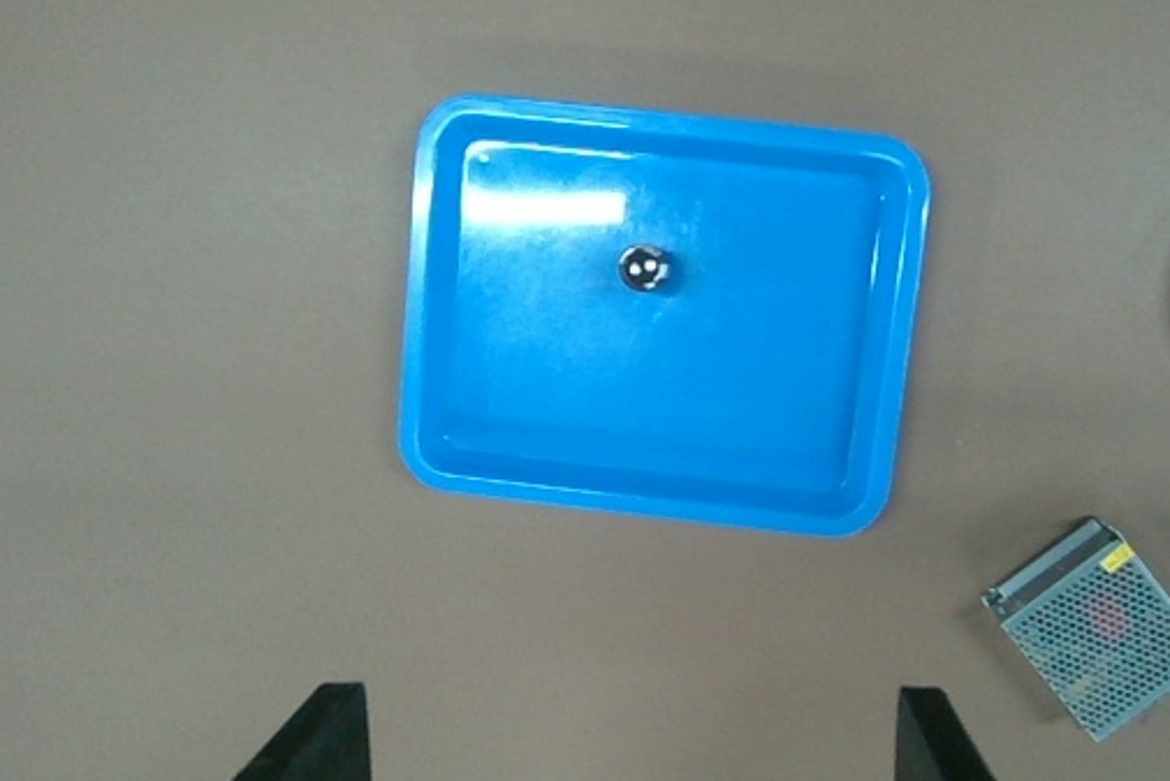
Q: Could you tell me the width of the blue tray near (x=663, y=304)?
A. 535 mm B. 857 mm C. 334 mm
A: C
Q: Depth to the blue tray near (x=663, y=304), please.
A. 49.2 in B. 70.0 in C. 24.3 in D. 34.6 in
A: C
